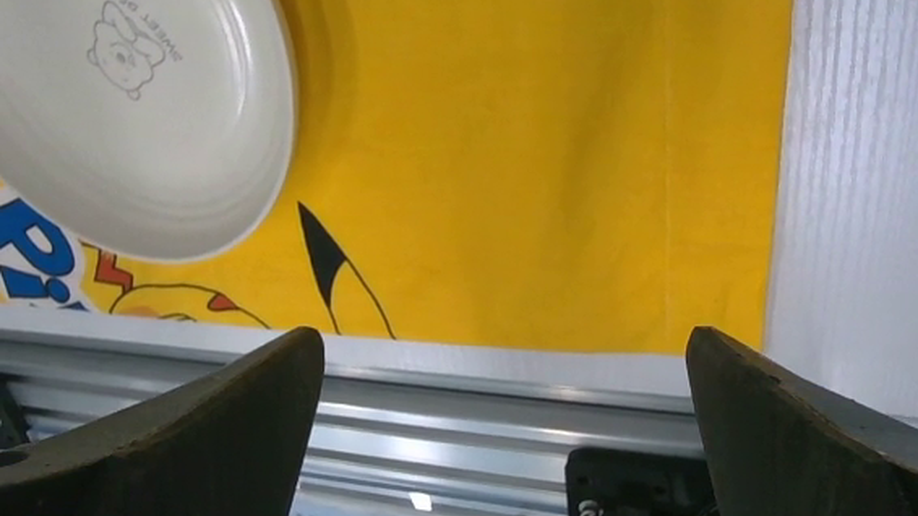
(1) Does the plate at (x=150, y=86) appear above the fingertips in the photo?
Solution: Yes.
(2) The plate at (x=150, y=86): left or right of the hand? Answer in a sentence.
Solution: To reach the plate, the hand has to go left.
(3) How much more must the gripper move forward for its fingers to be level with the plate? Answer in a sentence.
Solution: Depth-wise, along the approach, the plate lies in front of the fingers by 16.6 centimeters.
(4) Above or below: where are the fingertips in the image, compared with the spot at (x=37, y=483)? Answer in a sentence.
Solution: In the image, the fingertips are above the spot at (x=37, y=483).
